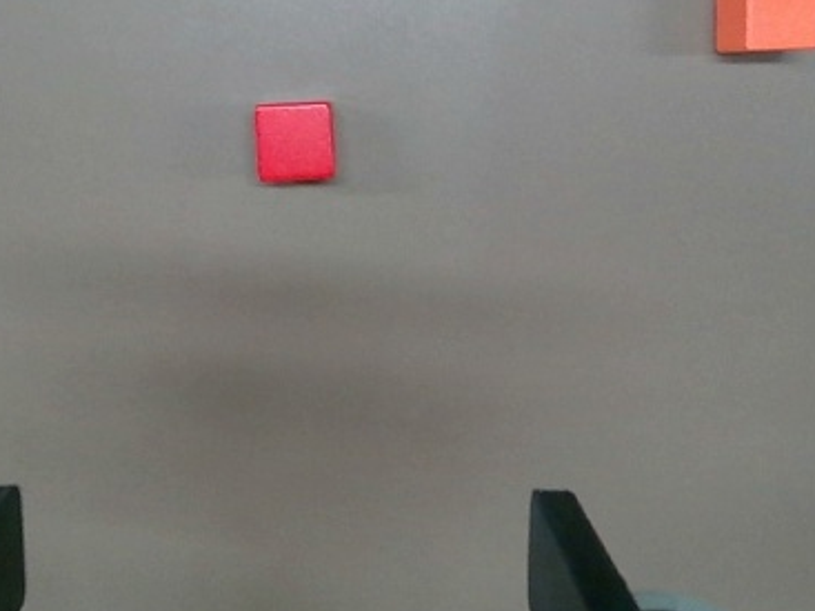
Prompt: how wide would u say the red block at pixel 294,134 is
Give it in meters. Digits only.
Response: 0.049

